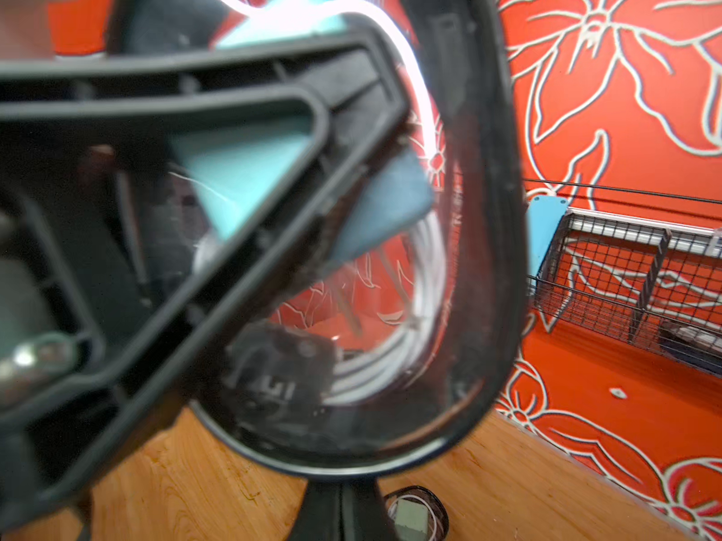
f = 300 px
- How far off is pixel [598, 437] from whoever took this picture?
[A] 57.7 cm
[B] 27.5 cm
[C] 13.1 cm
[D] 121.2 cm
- A
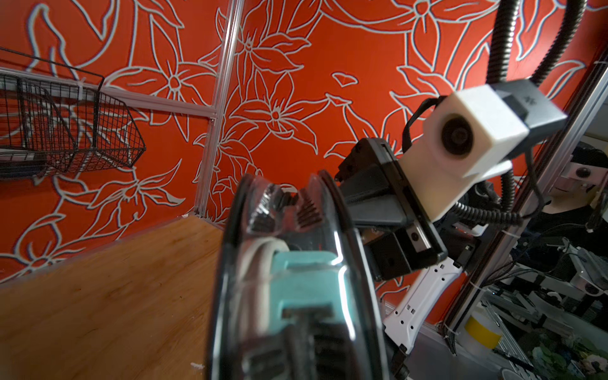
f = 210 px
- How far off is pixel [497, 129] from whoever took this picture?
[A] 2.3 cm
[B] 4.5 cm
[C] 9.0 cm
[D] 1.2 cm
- C
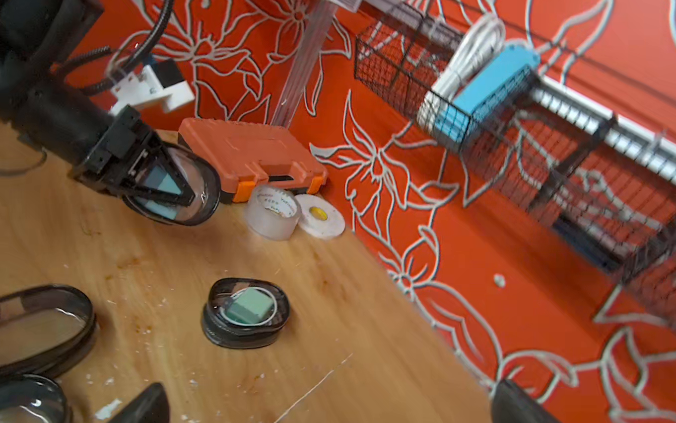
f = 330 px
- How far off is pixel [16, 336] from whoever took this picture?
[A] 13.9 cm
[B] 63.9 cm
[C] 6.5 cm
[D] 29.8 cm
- D
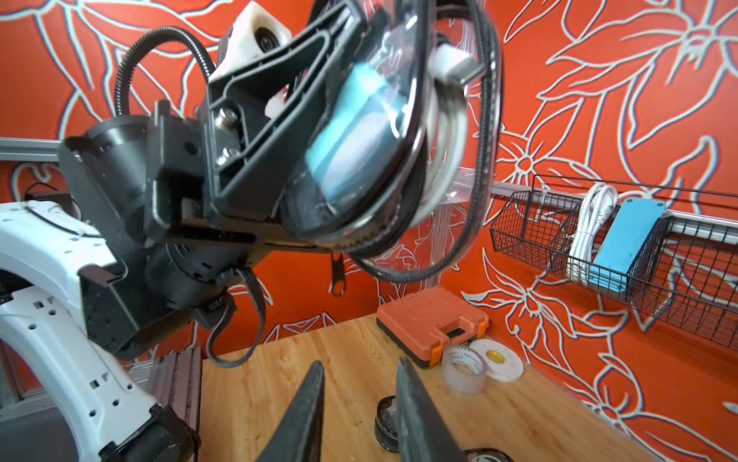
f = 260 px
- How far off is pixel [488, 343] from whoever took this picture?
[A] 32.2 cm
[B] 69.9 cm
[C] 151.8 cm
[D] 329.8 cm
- B
